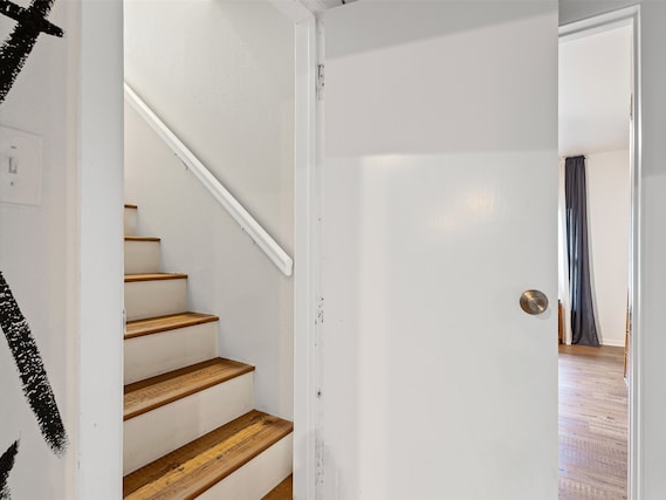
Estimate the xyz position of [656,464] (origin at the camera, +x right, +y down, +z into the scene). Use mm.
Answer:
(908, 602, 1065)

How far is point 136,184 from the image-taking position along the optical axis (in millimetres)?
2363

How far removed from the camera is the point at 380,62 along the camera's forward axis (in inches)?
51.1

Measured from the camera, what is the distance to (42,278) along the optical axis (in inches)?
24.8

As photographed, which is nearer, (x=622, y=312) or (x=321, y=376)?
(x=321, y=376)

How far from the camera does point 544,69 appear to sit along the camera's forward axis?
110cm

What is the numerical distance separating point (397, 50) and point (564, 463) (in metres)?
2.21

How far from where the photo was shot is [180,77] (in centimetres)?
214

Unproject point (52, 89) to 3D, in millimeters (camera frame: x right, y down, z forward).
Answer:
(-471, -268, 636)

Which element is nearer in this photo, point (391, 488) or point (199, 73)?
point (391, 488)

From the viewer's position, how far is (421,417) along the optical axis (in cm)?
123

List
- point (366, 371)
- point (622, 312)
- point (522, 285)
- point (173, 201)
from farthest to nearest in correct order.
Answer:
1. point (622, 312)
2. point (173, 201)
3. point (366, 371)
4. point (522, 285)

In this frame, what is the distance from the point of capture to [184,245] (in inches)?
84.7

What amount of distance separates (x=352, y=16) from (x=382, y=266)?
885 millimetres

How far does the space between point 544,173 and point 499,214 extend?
0.54 ft

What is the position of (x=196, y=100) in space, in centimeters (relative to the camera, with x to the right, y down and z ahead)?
(-75, -82, 208)

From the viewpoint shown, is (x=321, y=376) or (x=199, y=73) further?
(x=199, y=73)

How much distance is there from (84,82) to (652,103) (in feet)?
4.68

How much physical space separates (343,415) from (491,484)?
50 centimetres

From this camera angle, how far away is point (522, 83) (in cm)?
112

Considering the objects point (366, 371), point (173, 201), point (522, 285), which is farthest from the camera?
point (173, 201)

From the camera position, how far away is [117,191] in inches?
27.6

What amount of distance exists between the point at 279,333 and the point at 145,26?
2.03 metres
